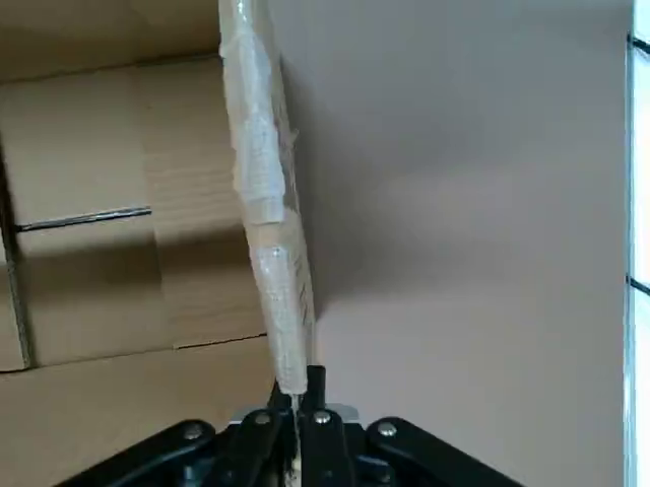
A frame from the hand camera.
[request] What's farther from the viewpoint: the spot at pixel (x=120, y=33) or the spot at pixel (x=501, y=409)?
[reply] spot at pixel (x=501, y=409)
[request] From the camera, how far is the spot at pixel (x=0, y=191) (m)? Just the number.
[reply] 0.311
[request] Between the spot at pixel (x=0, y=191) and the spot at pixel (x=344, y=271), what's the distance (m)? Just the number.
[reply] 0.282
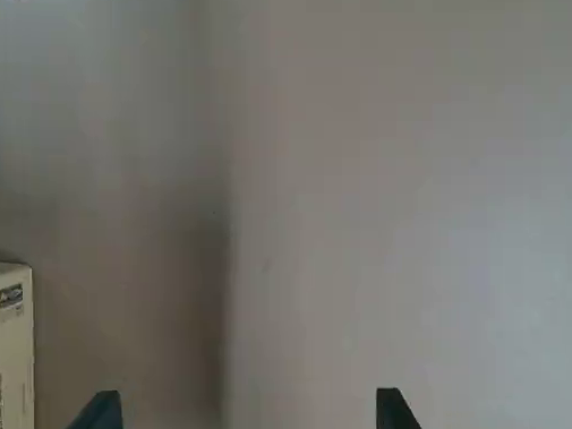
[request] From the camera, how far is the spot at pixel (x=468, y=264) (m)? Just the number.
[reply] 0.552
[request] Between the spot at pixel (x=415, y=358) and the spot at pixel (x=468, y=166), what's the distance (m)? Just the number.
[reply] 0.252
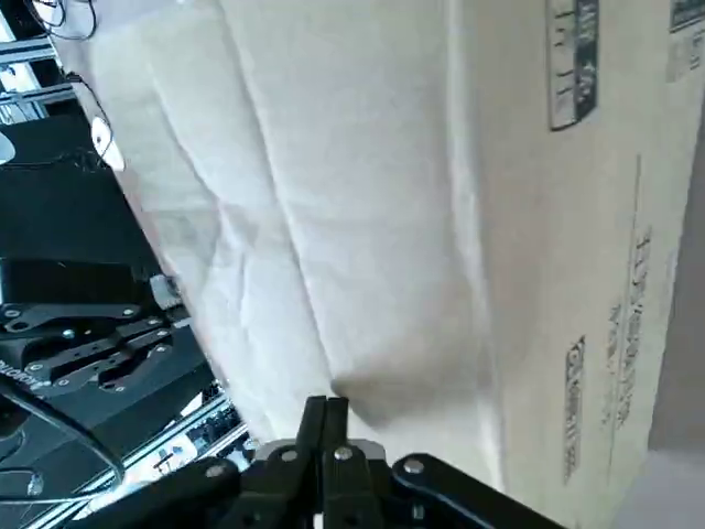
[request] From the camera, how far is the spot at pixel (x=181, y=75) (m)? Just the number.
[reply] 0.195
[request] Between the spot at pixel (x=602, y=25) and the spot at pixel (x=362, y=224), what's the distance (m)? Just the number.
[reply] 0.087
